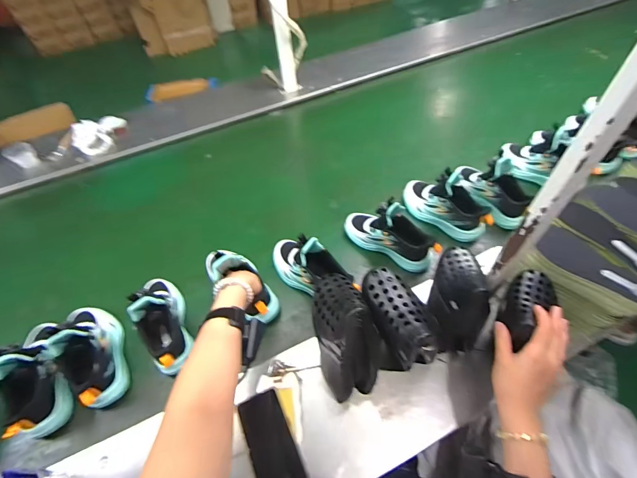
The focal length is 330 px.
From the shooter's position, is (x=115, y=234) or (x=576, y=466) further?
(x=115, y=234)

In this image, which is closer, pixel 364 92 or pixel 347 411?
pixel 347 411

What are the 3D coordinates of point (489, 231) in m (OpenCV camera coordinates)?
(0.395, -0.017, 0.762)

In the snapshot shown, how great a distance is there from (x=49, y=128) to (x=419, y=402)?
1.900 m

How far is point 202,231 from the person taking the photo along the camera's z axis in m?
0.989

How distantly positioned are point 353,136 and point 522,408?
0.841 metres

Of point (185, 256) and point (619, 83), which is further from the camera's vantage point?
point (185, 256)

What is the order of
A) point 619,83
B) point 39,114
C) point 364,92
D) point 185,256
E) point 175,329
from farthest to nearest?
point 39,114, point 364,92, point 185,256, point 175,329, point 619,83

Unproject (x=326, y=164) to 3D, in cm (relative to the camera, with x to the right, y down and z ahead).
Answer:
(2.7, -24.5, 108.8)

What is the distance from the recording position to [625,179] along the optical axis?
2.170 ft

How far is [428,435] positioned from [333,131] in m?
0.860

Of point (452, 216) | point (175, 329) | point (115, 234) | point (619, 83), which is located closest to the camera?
point (619, 83)

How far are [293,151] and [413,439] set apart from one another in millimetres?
868

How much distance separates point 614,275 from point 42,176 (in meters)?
1.374

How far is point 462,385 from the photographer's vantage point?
22.34 inches

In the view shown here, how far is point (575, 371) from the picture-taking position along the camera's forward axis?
3.819 ft

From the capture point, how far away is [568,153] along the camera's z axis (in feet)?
1.172

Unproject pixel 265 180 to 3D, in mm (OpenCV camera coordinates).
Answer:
(-174, -192, 1084)

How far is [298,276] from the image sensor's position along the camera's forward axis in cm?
67.9

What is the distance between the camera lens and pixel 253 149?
1062 mm

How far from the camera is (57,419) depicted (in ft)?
1.815

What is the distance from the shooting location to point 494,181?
74.9cm

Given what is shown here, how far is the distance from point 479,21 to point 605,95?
1571 mm
